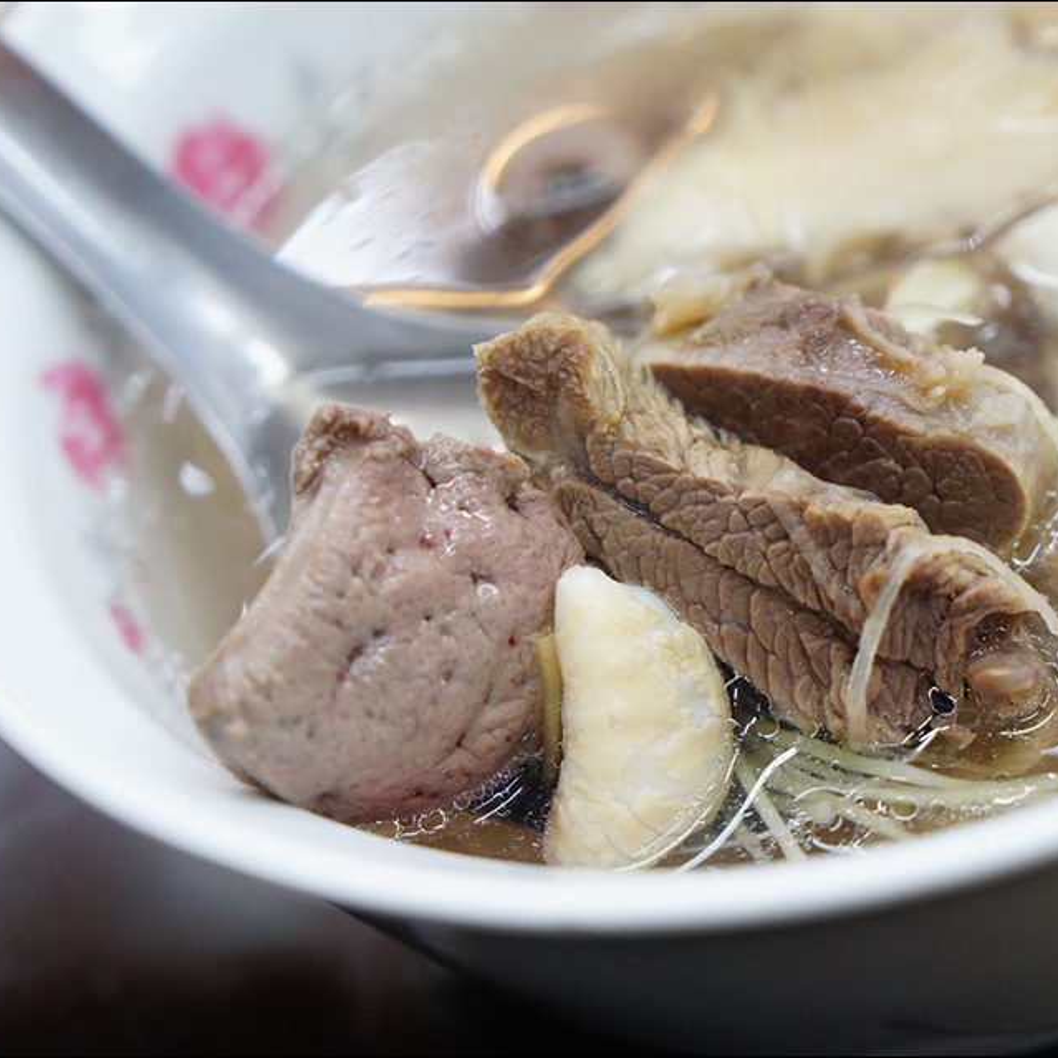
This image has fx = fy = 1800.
1. Length of the sliced beef at x=749, y=522 (longest side)?
Approx. 0.053 metres.
2. Tell me the distance from the camera to the sliced beef at x=749, y=522.
Approx. 0.153 metres.
